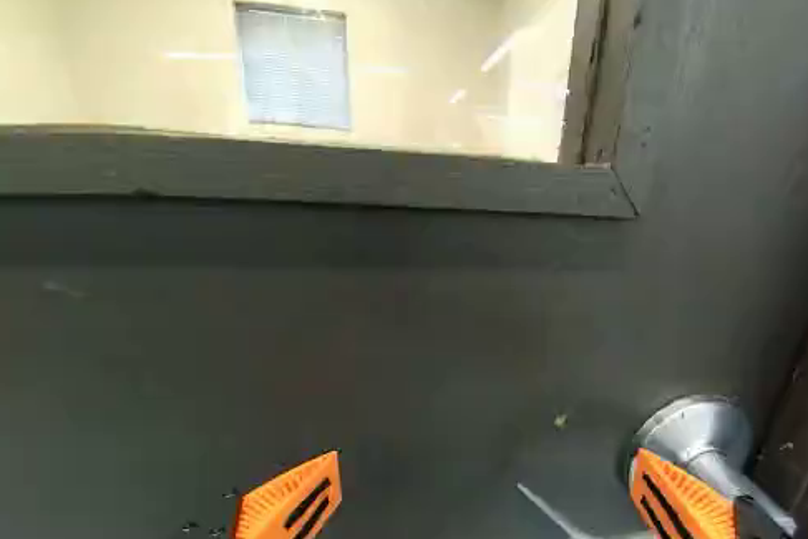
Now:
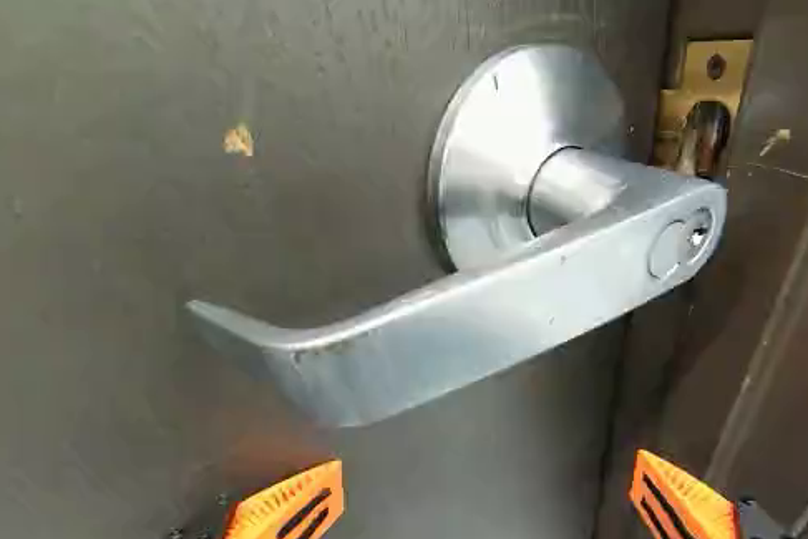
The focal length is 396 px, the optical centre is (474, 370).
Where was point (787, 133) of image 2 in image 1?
[793, 445]
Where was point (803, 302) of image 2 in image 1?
[796, 532]
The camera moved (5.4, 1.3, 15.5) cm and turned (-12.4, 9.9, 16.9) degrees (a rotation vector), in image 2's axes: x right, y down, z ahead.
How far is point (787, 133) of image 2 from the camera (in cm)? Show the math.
Match in image 1: (793, 445)
Lens distortion: small
Without the rotation = (793, 445) rotated by (12.4, -9.9, -16.9) degrees = (690, 280)
Shift in y = 280 - 133 = 147 px
Pixels from centre = 280 - 370 = -90 px
Depth = (focal length × move down - pixels from centre × move ahead) / shift = (396 × 1.3 - (-90) × 15.5) / 147 = (514.8 - (-1395)) / 147 = 1909.8 / 147 = 13.0 cm
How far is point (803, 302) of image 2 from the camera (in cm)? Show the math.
Match in image 1: (796, 532)
Lens distortion: small
Without the rotation = (796, 532) rotated by (12.4, -9.9, -16.9) degrees = (703, 353)
Shift in x = 703 - 803 = -100 px
Pixels from centre = 703 - 474 = 229 px
Depth = (focal length × move right - pixels from centre × move ahead) / shift = (396 × 5.4 - 229 × 15.5) / (-100) = (2138.4 - 3549.5) / (-100) = -1411.1 / (-100) = 14.1 cm
